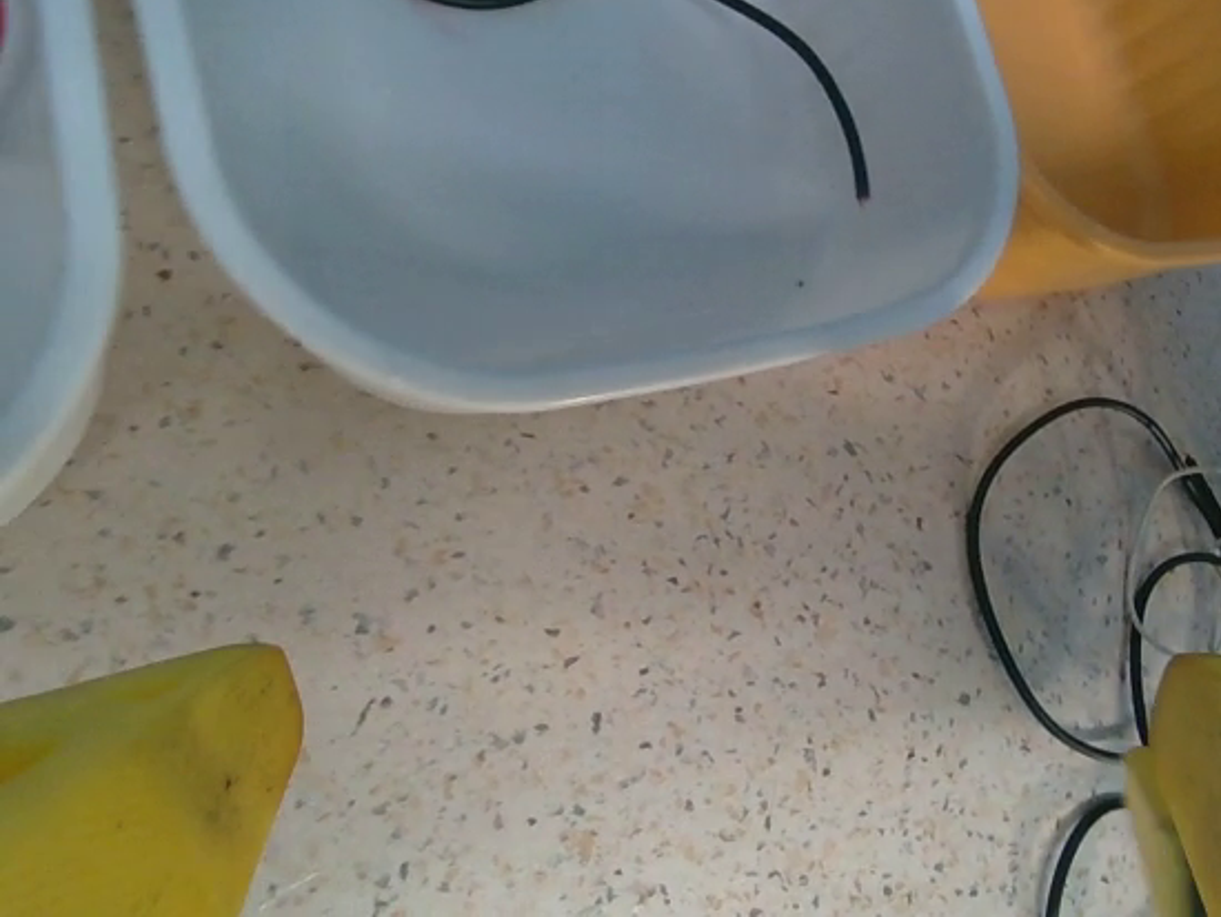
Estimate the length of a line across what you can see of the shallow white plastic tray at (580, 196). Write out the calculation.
Actual size ≈ 16.0 cm
Opposite edges: (163, 131), (1011, 131)
Apparent size = 1011 − 163 = 848 px
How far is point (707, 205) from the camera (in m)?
0.228
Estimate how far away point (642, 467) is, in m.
0.208
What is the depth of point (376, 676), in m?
0.172
